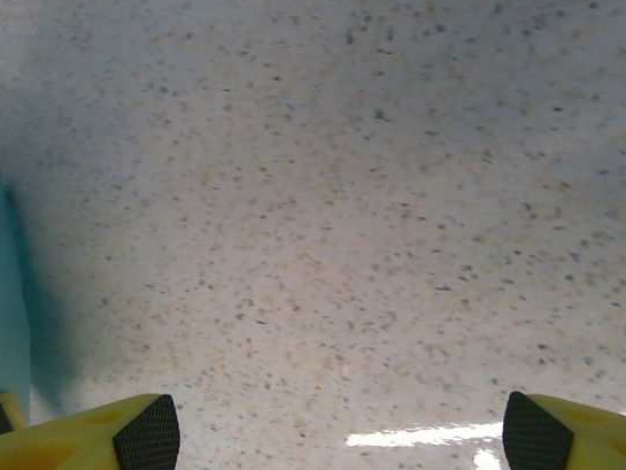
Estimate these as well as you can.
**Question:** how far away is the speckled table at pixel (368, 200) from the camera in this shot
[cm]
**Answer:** Roughly 17.4 cm.

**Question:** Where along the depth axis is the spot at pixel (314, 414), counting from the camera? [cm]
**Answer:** Roughly 19.7 cm.

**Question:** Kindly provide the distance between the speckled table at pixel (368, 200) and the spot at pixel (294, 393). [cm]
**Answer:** Roughly 9.4 cm.

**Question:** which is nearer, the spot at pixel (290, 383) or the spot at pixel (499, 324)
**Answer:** The spot at pixel (499, 324).

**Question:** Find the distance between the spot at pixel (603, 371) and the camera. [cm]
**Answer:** Roughly 13.9 cm.

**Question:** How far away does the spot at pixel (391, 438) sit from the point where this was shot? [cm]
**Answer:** Roughly 18.0 cm.

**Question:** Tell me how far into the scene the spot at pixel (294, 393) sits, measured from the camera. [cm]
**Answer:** Roughly 20.1 cm.

